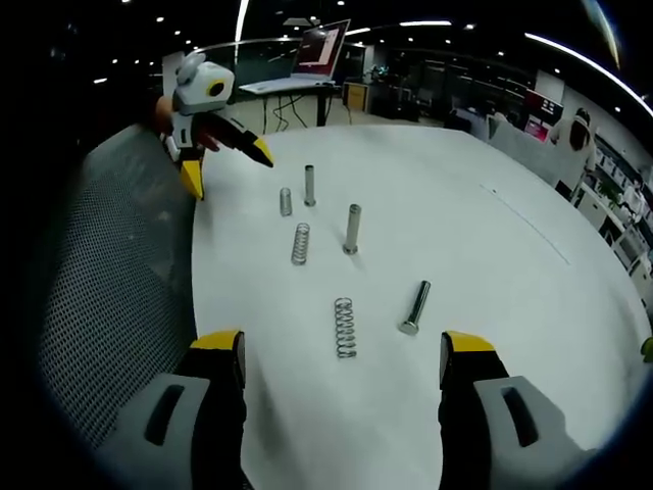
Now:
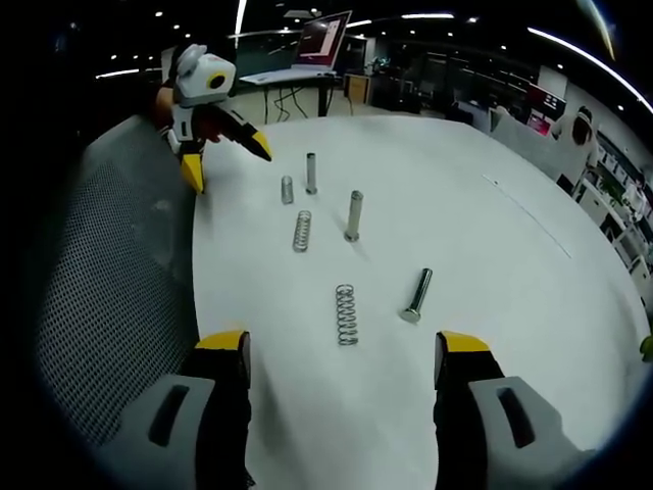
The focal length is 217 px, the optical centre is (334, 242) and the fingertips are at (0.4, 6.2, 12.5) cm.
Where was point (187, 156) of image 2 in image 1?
[186, 163]
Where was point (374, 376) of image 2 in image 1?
[373, 386]
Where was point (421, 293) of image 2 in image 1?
[420, 306]
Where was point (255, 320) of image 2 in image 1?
[253, 327]
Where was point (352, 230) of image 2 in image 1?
[350, 242]
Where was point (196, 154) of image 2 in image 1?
[196, 161]
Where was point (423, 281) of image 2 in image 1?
[421, 293]
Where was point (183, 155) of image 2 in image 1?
[182, 162]
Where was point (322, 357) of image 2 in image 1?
[321, 365]
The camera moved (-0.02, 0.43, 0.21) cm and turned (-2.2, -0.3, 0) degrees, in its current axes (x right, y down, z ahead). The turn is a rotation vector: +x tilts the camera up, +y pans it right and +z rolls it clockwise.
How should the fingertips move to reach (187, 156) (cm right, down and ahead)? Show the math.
Same point in image 1: (186, 163)
Lens distortion: too large to triangulate
Depth by eye: about 19.1 cm
Right of the camera: about -16.8 cm
Down from the camera: about -9.7 cm
Offset = (right, down, depth) - fingertips = (-16.8, -9.7, 19.1) - (0.4, 6.2, 12.5) = (-17.2, -15.9, 6.6) cm
Is that point where the fingertips would close? no
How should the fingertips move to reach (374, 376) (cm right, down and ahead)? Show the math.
Same point in image 1: (373, 386)
Lens distortion: too large to triangulate
Depth by eye: about 14.0 cm
Right of the camera: about 3.1 cm
Down from the camera: about 10.2 cm
Offset = (right, down, depth) - fingertips = (3.1, 10.2, 14.0) - (0.4, 6.2, 12.5) = (2.7, 4.0, 1.5) cm
Is that point where the fingertips would close? no
